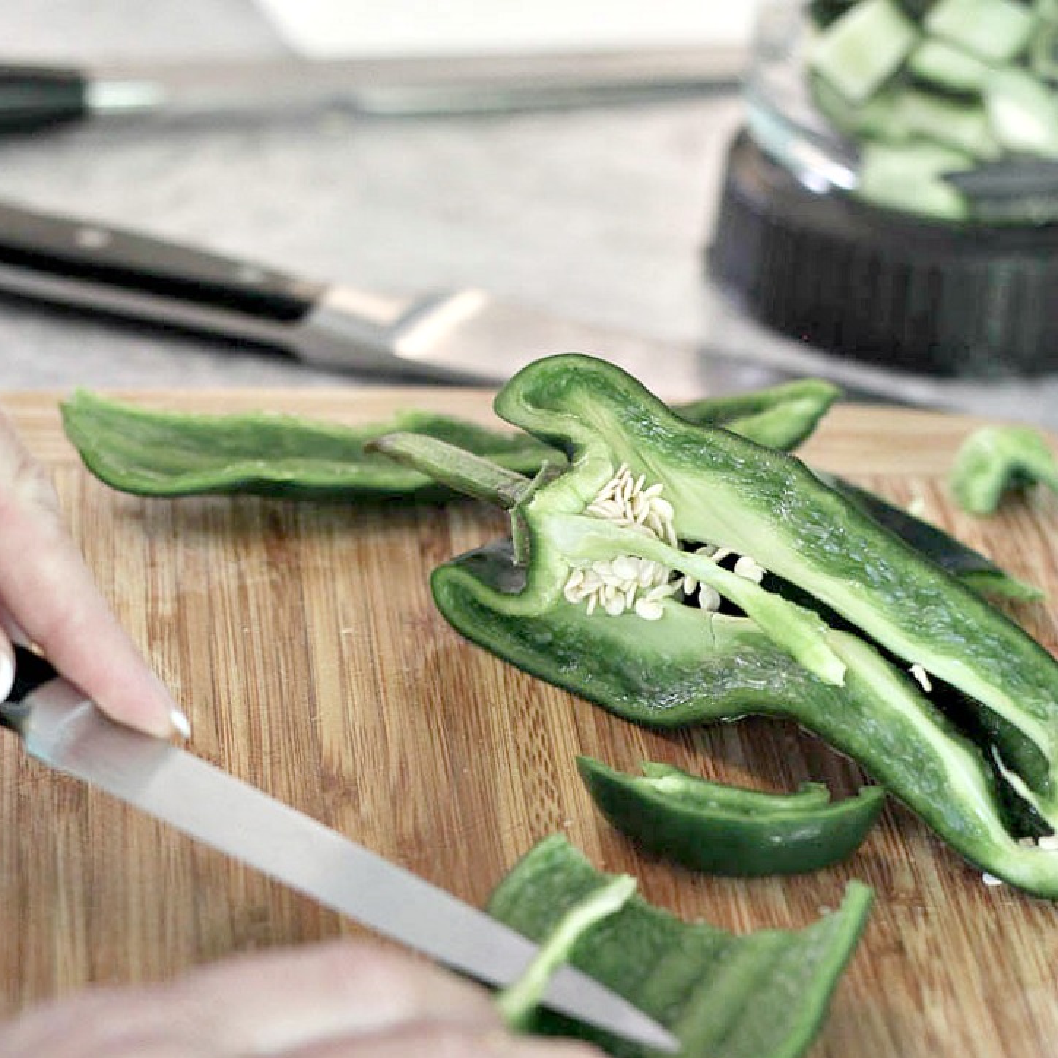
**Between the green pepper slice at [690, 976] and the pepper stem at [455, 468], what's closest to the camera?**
The green pepper slice.

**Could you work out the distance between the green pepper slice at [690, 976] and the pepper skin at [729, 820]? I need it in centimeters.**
2.9 centimeters.

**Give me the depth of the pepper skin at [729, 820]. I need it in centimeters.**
46.4 centimeters.

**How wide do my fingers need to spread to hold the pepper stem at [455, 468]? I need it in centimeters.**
0.7 centimeters.

